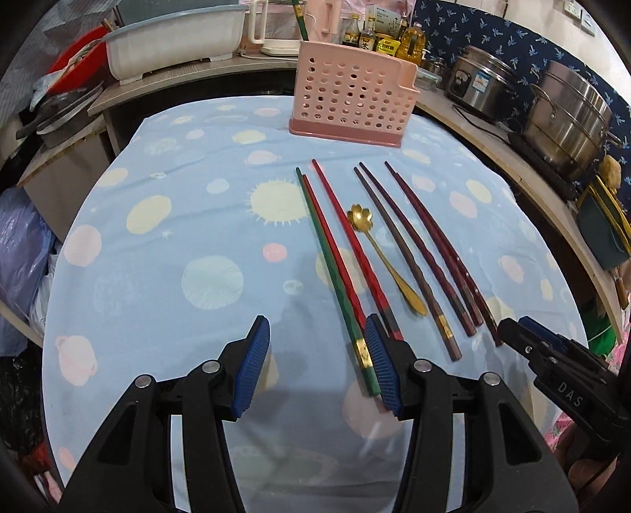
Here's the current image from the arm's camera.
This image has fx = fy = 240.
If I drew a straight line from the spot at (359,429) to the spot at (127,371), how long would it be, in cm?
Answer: 15.8 cm
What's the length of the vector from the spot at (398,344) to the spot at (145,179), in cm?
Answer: 30.3 cm
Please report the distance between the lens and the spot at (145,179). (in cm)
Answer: 22.8 cm
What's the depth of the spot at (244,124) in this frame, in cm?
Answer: 33.1 cm
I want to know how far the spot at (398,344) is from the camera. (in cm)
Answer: 9.1 cm
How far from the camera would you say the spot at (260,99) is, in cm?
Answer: 41.5 cm
